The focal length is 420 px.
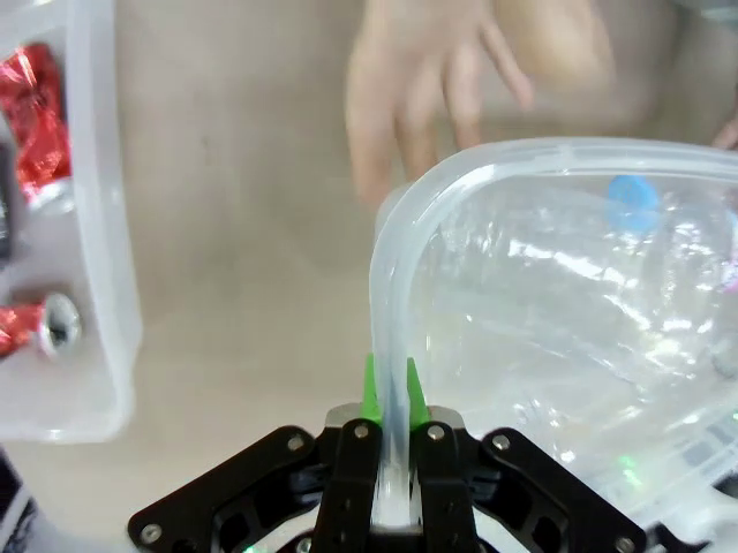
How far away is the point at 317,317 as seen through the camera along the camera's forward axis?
0.322 meters

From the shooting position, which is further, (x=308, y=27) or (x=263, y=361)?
(x=263, y=361)

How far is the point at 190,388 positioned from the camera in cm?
32.5

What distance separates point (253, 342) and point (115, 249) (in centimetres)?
13.2

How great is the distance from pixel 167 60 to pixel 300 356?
250mm

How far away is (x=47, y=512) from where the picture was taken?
35.0 cm

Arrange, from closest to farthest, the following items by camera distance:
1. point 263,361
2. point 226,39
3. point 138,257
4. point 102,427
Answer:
point 102,427
point 226,39
point 138,257
point 263,361

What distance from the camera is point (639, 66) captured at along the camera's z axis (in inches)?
11.57

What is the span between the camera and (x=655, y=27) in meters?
0.282

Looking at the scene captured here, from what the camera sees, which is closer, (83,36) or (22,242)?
(83,36)

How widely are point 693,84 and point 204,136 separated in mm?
471

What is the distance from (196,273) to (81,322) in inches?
4.63

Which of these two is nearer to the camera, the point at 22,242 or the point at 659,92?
the point at 22,242

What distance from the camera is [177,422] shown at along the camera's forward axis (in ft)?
1.095

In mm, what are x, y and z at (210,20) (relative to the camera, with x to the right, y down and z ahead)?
(-111, -185, 239)

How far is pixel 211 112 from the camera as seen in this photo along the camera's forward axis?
10.28 inches

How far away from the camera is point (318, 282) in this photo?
0.314 meters

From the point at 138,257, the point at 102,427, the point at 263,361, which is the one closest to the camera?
the point at 102,427

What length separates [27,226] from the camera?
0.257 m

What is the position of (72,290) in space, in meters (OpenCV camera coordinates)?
(-0.242, 0.007, 0.281)

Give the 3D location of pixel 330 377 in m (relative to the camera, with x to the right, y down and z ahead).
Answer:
(-0.032, 0.079, 0.342)

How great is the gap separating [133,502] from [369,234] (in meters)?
0.380
